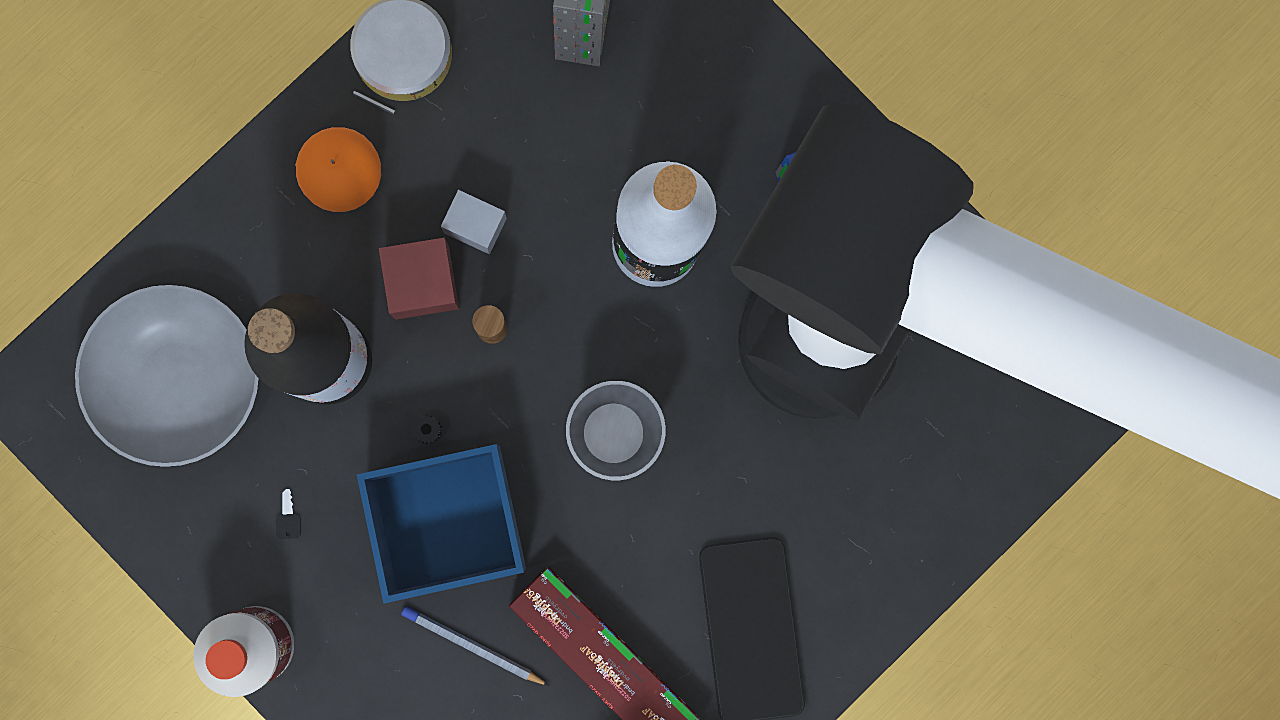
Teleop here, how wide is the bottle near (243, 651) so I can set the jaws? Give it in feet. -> 0.2 ft
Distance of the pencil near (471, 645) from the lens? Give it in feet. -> 5.0 ft
